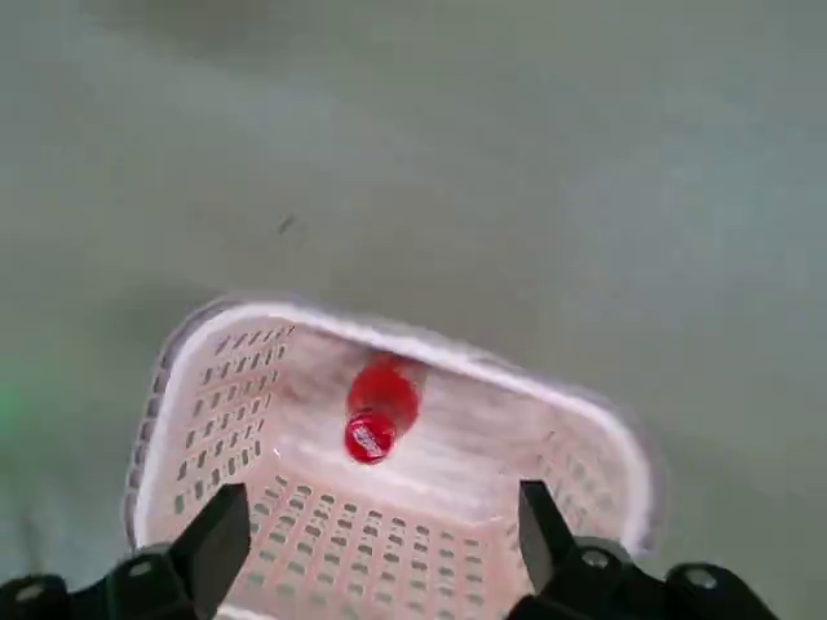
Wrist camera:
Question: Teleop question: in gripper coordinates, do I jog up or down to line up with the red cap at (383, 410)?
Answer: Down.

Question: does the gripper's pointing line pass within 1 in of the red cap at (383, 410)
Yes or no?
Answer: No.

